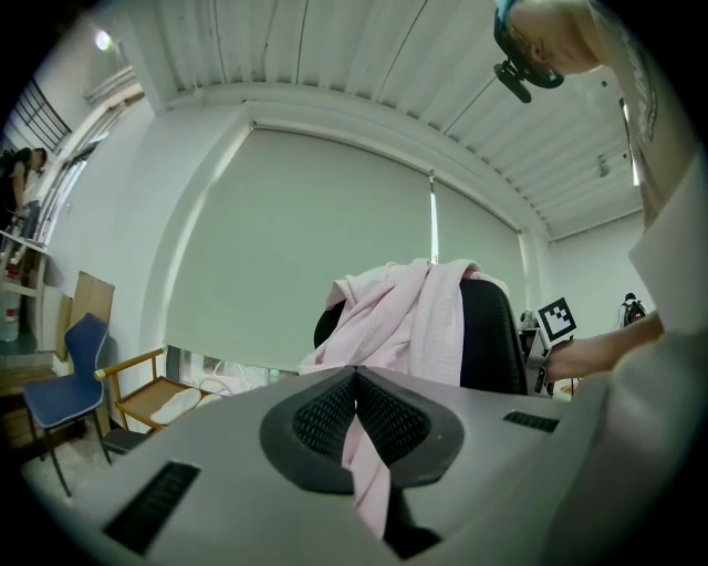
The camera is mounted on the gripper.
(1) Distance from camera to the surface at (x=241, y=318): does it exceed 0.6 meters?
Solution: yep
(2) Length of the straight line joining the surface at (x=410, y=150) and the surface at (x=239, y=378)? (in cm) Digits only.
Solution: 227.5
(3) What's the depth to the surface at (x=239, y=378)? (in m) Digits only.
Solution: 0.832
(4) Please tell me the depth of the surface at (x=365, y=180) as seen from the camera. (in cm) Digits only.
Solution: 123.9
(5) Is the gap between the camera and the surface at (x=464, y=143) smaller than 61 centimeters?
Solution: nope
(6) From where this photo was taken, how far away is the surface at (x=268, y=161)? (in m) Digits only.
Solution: 1.051
